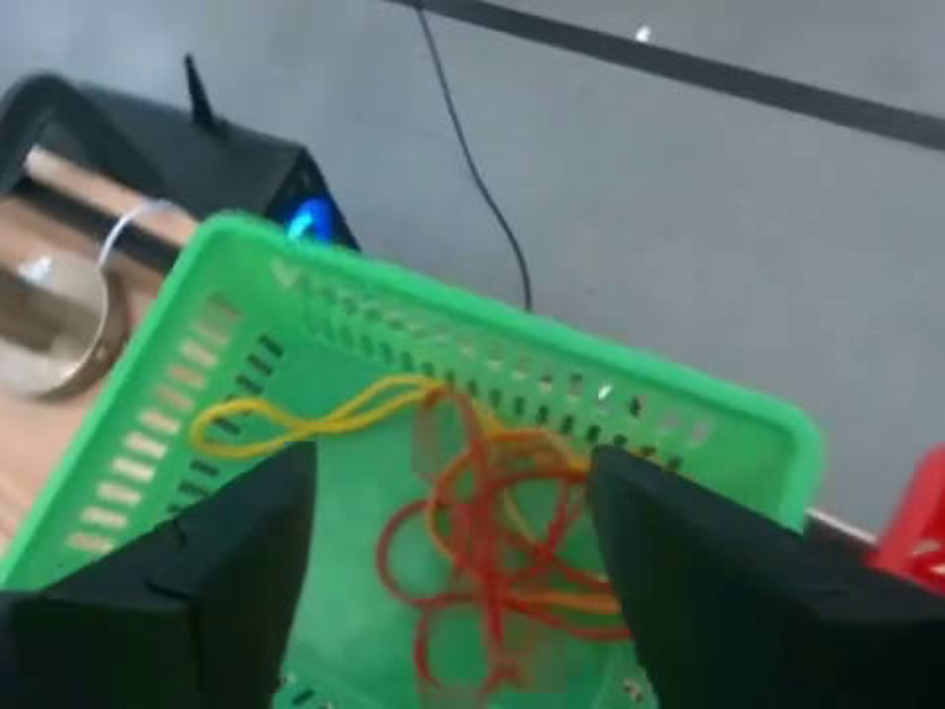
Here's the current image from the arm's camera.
> Would you say the green basket @ (154, 453) is left or right of the gripper?
left
> How far forward, along the gripper's axis, is the green basket @ (154, 453) from the tips of the jaws, in centimetres? No need to be exact.
7 cm
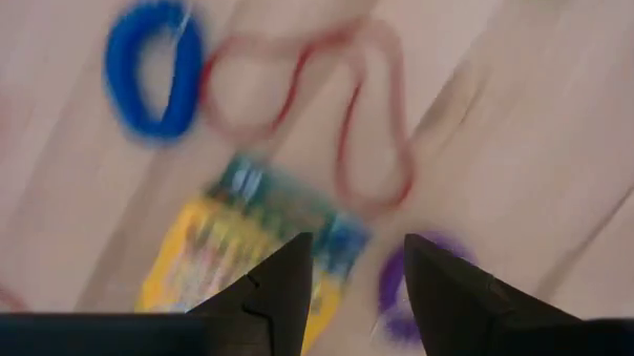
> Would you say the yellow crayon box @ (236, 249) is left or right of the gripper?
left
